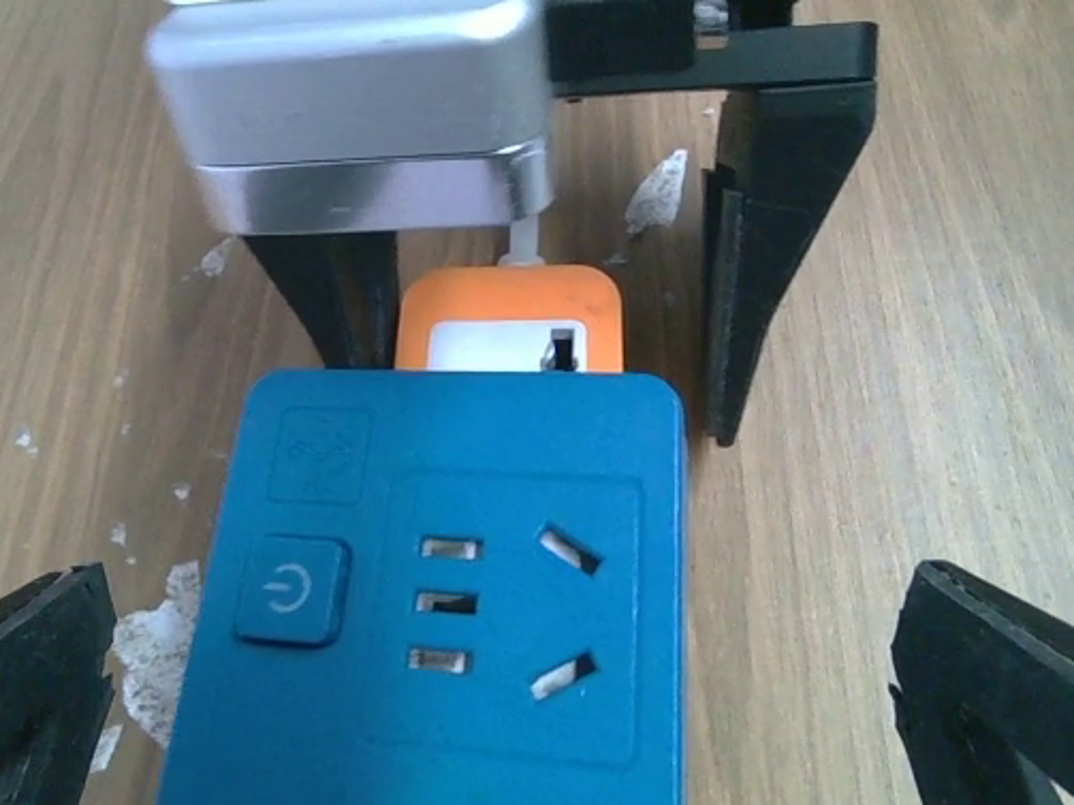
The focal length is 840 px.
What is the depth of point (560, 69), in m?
0.09
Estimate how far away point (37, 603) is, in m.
0.08
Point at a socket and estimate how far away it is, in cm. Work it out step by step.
Position in the image: (483, 673)
Edges: (206, 597), (682, 597)
Size in the image = 682 − 206 = 476 px
Actual size ≈ 5.7 cm
Depth = focal length × actual size ÷ size in the image = 840 × 5.7 ÷ 476 = 10.1 cm
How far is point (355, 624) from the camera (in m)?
0.10
